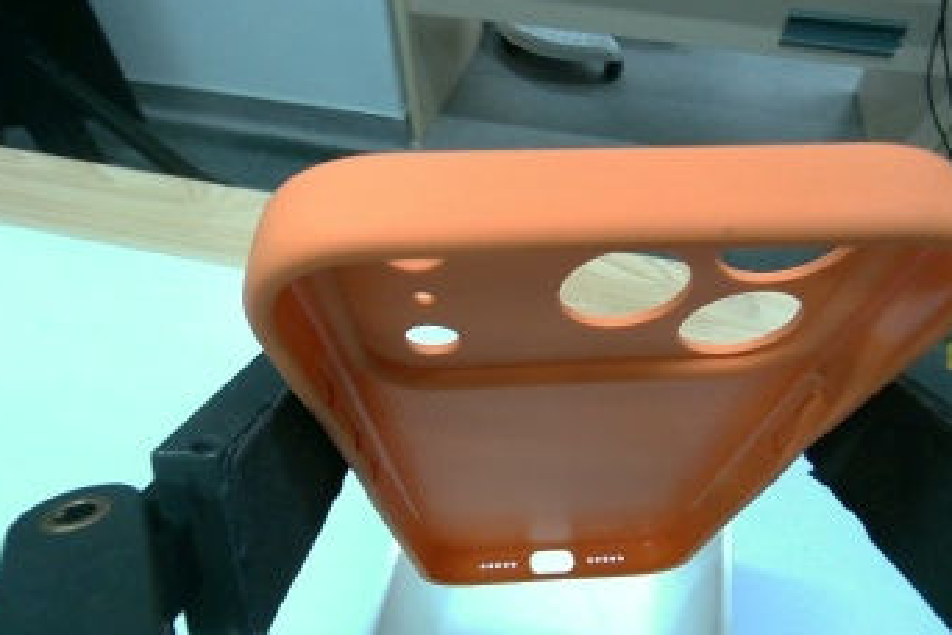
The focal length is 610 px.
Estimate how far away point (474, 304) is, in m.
0.07
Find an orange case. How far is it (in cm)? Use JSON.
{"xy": [560, 438], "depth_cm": 9.5}
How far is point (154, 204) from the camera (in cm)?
44.4
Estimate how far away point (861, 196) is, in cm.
5.2
